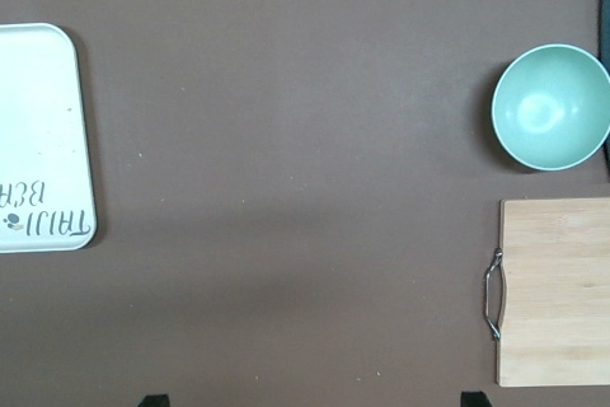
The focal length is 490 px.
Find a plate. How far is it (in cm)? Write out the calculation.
Location: (14, 162)
Endpoints: (9, 26), (19, 251)
Size in the image = sqrt((19 - 9)**2 + (251 - 26)**2) = 225 px
Actual size ~ 26.8 cm
Distance = focal length * actual size / size in the image = 490 * 26.8 / 225 = 58.4 cm
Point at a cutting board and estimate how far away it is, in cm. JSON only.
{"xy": [603, 296], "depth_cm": 59.9}
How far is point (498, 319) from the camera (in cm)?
61.0
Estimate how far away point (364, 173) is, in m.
0.591
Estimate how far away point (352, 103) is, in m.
0.579
